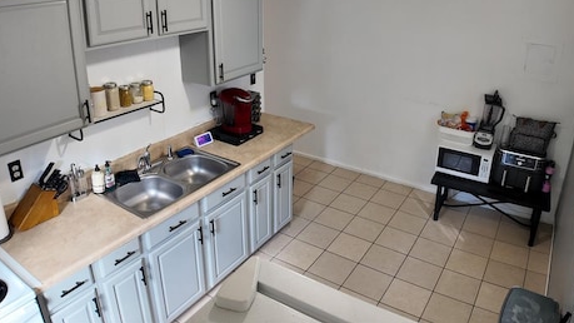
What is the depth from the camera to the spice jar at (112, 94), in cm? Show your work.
Opposite edges: (110, 81), (114, 111)
Actual size parallel to the image plane: about 18.5 cm
Size in pixels = sqrt((114 - 110)^2 + (111 - 81)^2) = 30 px
Focal length: about 450 px
Depth = focal length * actual size / size in pixels = 450 * 18.5 / 30 = 277.5 cm
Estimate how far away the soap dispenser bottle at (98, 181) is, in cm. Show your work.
Opposite edges: (96, 164), (98, 194)
Actual size parallel to the image plane: about 19.0 cm
Size in pixels = sqrt((98 - 96)^2 + (194 - 164)^2) = 30 px
Depth = focal length * actual size / size in pixels = 450 * 19.0 / 30 = 285.0 cm
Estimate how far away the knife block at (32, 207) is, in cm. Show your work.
Opposite edges: (10, 217), (57, 195)
Actual size parallel to the image plane: about 28.9 cm
Size in pixels = sqrt((57 - 10)^2 + (217 - 195)^2) = 52 px
Depth = focal length * actual size / size in pixels = 450 * 28.9 / 52 = 250.1 cm
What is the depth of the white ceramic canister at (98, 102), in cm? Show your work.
Opposite edges: (97, 86), (100, 117)
Actual size parallel to the image plane: about 19.1 cm
Size in pixels = sqrt((100 - 97)^2 + (117 - 86)^2) = 31 px
Depth = focal length * actual size / size in pixels = 450 * 19.1 / 31 = 277.3 cm
